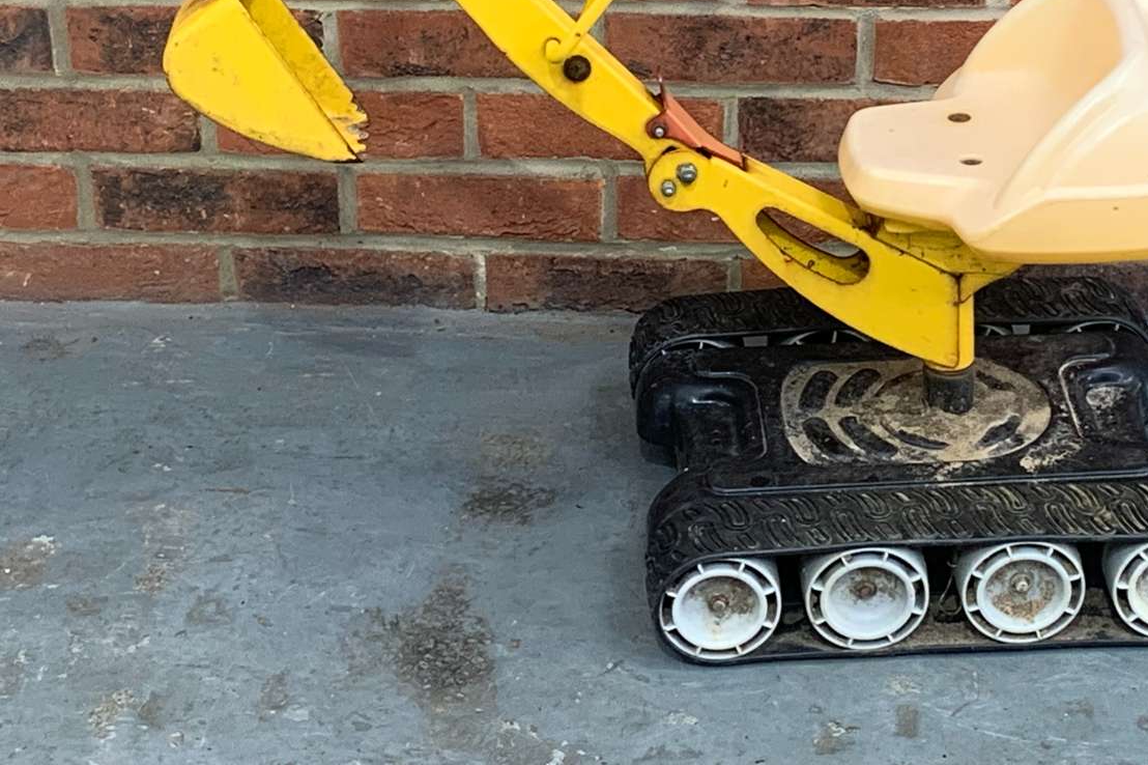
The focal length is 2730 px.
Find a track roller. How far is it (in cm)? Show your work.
Location: (1021, 589)
Endpoints: (958, 589), (1087, 589)
Apparent size = 1087 - 958 = 129 px
True size ≈ 9.3 cm
Distance from the camera = focal length · true size / apparent size = 2730 · 9.3 / 129 = 196.8 cm
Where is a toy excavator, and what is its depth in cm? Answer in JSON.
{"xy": [882, 303], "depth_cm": 208.8}
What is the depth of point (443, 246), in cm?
246.5
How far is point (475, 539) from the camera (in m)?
2.106
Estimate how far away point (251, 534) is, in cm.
210.7
